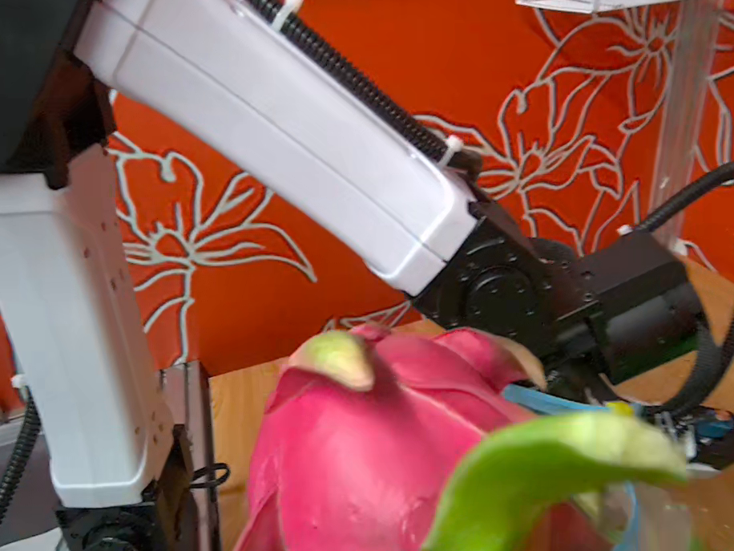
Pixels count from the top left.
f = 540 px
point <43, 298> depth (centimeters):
27.7
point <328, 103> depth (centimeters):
25.1
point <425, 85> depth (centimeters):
65.9
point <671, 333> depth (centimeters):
30.4
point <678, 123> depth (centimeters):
77.2
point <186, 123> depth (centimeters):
25.1
